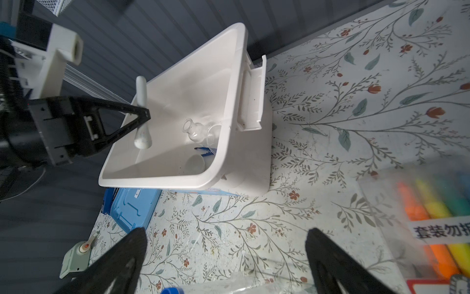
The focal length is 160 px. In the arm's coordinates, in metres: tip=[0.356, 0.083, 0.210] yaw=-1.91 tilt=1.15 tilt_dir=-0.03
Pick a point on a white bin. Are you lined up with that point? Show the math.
White bin: at (211, 89)
Spot straight below the gripper: (304, 250)
Error right in the picture ≈ -0.096 m
Error up in the picture ≈ 0.277 m
Picture right, in the arm's axes = (cos(yaw), sin(yaw)) = (cos(-1.91), sin(-1.91)) = (-0.333, -0.943)
Picture up, in the arm's axes = (-sin(yaw), cos(yaw)) = (0.943, -0.333)
Move = error right * picture right + error up * picture up = -0.096 * (-0.333, -0.943) + 0.277 * (0.943, -0.333) = (0.293, -0.002) m
Target = tip + move = (0.356, 0.083) + (0.293, -0.002) = (0.649, 0.081) m
Distance to move = sqrt(0.293^2 + (-0.002)^2) = 0.293 m
Lined up (within 0.02 m)? 0.293 >= 0.02, so no
